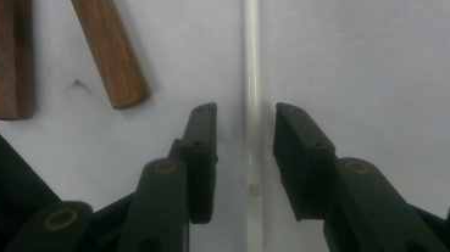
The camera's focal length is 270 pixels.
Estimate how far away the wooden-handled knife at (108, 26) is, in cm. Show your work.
Real size ≈ 1.5 cm
Edge pixels: (86, 36), (121, 22)
Size in pixels = sqrt((121 - 86)^2 + (36 - 22)^2) = 38 px
Distance = focal length * real size / size in pixels = 270 * 1.5 / 38 = 10.7 cm
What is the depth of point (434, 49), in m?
0.110
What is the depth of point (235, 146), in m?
0.119
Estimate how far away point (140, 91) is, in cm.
10.9
